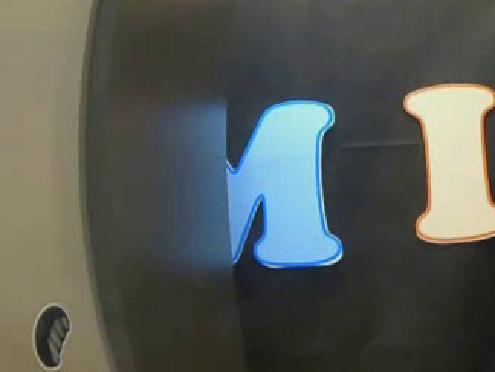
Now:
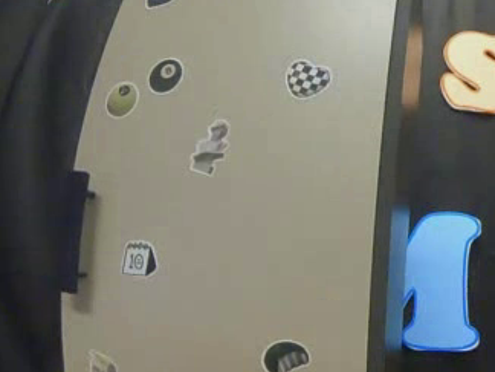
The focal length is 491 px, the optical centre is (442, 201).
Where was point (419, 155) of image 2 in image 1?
[247, 37]
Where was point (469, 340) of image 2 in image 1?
[331, 252]
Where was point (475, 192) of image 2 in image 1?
[327, 75]
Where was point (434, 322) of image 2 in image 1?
[287, 232]
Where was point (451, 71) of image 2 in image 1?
out of view
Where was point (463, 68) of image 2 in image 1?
out of view
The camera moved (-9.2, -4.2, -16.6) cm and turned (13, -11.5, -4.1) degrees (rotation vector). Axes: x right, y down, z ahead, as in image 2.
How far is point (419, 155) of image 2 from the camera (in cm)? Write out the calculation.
Same point in image 1: (247, 37)
Lens distortion: too large to triangulate
Depth ≈ 108.9 cm
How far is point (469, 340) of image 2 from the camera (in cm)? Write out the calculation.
Same point in image 1: (331, 252)
Lens distortion: too large to triangulate
Depth ≈ 98.9 cm
